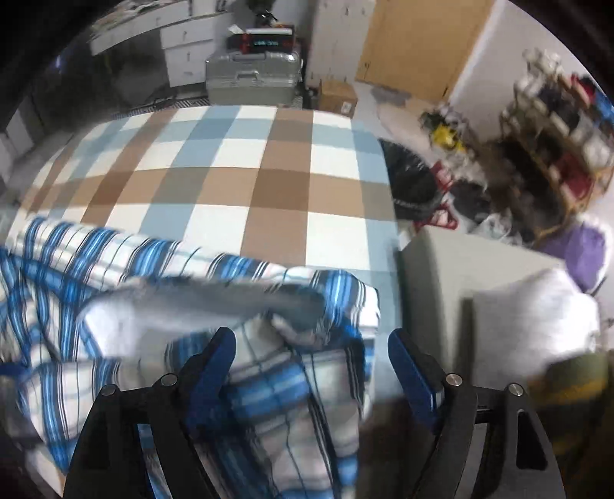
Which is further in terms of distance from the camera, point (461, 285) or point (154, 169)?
point (154, 169)

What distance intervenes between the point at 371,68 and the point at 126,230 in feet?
6.086

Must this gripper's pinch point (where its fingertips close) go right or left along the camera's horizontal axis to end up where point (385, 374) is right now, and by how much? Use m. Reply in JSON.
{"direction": "right", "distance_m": 0.064}

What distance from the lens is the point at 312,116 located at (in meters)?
0.348

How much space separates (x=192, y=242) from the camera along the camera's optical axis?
0.226 meters

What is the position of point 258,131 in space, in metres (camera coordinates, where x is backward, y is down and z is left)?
(-0.314, -0.202, 0.083)

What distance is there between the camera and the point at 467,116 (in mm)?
1200

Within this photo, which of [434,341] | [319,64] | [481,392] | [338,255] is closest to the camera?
[481,392]

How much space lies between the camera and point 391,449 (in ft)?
0.536

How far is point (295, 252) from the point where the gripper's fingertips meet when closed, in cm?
11.7

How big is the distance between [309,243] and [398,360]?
165mm

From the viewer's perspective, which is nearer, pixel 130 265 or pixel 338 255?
pixel 130 265

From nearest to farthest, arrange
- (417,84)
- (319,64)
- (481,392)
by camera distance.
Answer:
1. (481,392)
2. (319,64)
3. (417,84)

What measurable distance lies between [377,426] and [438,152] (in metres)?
1.279

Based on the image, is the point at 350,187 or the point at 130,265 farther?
the point at 350,187

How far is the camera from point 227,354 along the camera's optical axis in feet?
0.322

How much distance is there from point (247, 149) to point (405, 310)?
283 millimetres

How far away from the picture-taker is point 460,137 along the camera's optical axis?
1.098 m

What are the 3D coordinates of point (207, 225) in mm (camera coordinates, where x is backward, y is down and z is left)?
(-237, -43, 114)

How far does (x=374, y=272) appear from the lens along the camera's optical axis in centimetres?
23.6

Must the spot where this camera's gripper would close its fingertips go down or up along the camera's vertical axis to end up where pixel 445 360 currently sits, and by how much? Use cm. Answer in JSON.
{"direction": "down", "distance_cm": 3.6}

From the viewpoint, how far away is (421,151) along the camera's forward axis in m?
1.058

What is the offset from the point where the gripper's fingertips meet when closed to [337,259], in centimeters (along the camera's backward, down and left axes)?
(-10.7, -4.2, -2.2)

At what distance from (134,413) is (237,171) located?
28.0 centimetres

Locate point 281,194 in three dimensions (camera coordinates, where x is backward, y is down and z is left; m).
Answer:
(-0.264, -0.082, 0.036)

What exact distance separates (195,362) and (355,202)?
0.798 feet

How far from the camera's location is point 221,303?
16.9 centimetres
